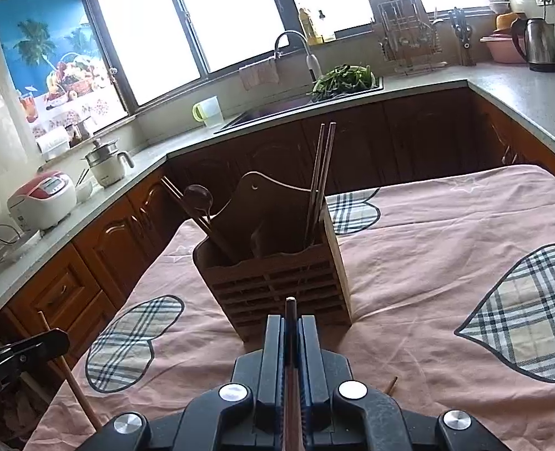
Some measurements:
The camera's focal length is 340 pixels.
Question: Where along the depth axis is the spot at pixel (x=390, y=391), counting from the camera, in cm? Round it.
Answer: That's 28 cm.

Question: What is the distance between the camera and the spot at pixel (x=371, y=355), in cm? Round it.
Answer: Estimated at 33 cm.

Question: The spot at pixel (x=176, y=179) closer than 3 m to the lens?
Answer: Yep.

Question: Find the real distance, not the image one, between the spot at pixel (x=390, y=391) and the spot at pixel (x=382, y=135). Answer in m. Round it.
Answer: Just about 1.20 m.

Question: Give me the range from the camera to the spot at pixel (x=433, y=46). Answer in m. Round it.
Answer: I'd estimate 1.34 m.

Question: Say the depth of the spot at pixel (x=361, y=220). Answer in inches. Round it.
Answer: About 22 in.

